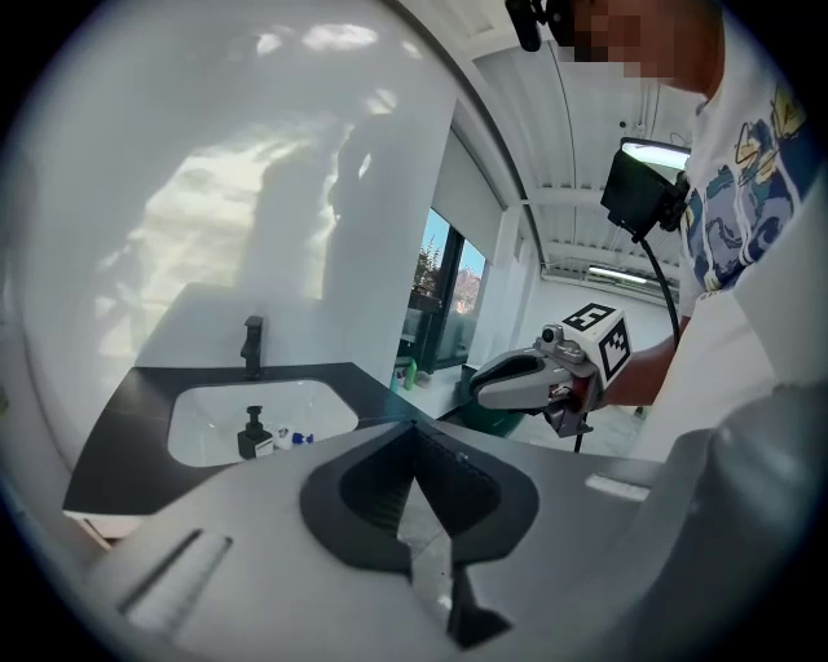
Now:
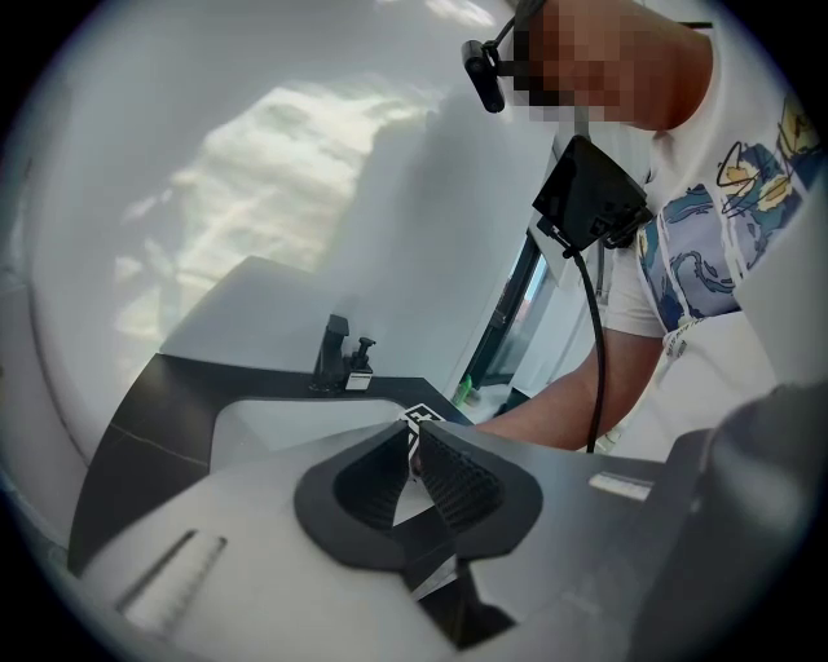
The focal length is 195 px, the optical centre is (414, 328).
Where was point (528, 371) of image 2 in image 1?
[481, 349]
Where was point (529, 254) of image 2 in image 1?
[453, 243]
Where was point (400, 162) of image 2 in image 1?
[286, 190]
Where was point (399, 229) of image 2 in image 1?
[294, 242]
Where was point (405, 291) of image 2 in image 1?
[311, 289]
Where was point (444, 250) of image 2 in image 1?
[339, 250]
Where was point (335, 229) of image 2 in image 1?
[244, 252]
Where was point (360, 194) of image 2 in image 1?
[258, 223]
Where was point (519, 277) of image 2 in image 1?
[447, 264]
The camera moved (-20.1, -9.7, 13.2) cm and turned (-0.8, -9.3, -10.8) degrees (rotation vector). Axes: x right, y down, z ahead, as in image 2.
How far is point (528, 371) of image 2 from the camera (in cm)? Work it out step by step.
Match in image 1: (481, 349)
Lens distortion: too large to triangulate
Depth: about 215.4 cm
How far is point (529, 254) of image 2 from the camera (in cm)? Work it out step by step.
Match in image 1: (453, 243)
Lens distortion: too large to triangulate
Depth: about 148.6 cm
